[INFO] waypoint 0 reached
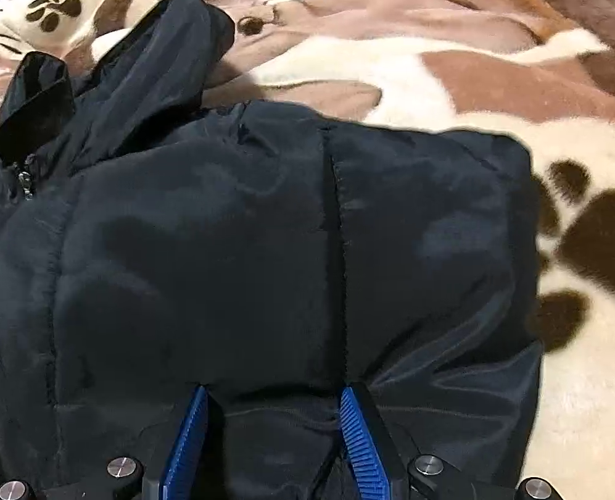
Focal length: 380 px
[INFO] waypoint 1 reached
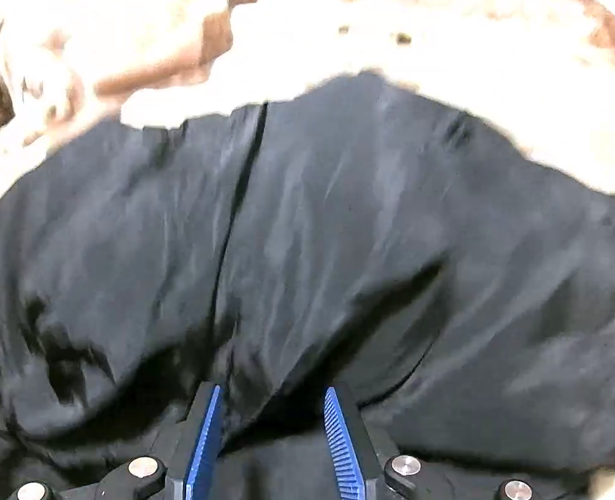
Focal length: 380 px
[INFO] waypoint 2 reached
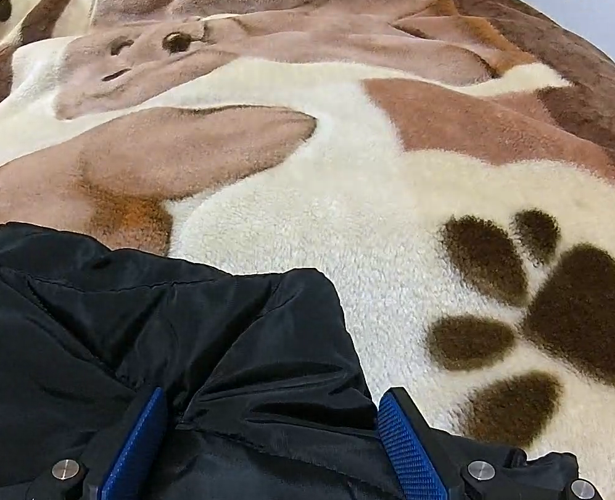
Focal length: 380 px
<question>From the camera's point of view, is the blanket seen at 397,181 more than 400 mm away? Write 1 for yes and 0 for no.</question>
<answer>0</answer>
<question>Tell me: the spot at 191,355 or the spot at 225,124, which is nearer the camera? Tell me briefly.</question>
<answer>the spot at 191,355</answer>
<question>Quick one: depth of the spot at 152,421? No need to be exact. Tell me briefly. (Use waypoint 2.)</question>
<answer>Somewhere near 92 mm.</answer>
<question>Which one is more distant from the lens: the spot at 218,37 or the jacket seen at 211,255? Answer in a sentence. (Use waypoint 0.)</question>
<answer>The more distant is the spot at 218,37.</answer>
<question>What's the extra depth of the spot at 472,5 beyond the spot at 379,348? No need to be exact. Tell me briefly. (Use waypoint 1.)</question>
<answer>Estimated 353 mm.</answer>
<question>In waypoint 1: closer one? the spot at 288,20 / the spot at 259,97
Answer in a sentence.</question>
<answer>The closer one is the spot at 259,97.</answer>
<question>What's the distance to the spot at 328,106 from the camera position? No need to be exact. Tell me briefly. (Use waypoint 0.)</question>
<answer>Somewhere near 258 mm.</answer>
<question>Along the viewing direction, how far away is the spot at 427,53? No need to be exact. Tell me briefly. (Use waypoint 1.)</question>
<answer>Somewhere near 410 mm.</answer>
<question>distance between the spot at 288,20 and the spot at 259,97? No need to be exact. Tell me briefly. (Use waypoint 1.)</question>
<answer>Approximately 179 mm.</answer>
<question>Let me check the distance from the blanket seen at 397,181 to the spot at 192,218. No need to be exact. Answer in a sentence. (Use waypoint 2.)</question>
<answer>My estimate is 103 mm.</answer>
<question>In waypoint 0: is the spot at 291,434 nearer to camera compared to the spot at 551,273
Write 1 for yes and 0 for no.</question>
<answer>1</answer>
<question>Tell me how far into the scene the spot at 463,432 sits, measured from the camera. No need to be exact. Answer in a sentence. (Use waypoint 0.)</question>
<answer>That's 93 mm.</answer>
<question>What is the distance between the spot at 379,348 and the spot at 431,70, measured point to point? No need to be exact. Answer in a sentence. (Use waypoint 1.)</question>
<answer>The distance is about 361 mm.</answer>
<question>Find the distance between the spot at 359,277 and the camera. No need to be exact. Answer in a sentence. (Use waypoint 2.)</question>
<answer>Its depth is about 155 mm.</answer>
